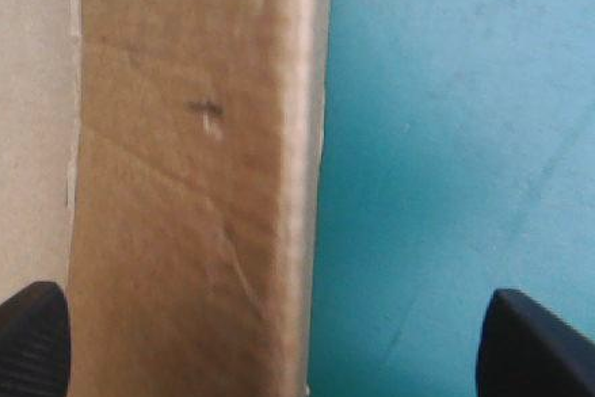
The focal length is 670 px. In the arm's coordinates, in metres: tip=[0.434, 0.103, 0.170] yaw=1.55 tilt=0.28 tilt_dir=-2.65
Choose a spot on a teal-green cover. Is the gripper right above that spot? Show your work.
Teal-green cover: at (515, 134)
Going straight down, the gripper lands at: (275, 332)
Offset right in the picture ≈ 0.058 m
Offset up in the picture ≈ 0.032 m
Picture right, in the arm's axes = (cos(yaw), sin(yaw)) = (cos(1.55), sin(1.55)) = (0.021, 1.000)
Picture up, in the arm's axes = (-sin(yaw), cos(yaw)) = (-1.000, 0.021)
Move = offset right · picture right + offset up · picture up = 0.058 · (0.021, 1.000) + 0.032 · (-1.000, 0.021) = (-0.031, 0.059) m
Target = tip + move = (0.434, 0.103) + (-0.031, 0.059) = (0.403, 0.162) m
Distance to move = √((-0.031)² + 0.059²) = 0.067 m
Lined up (within 0.02 m)? 0.067 ≥ 0.02, so no
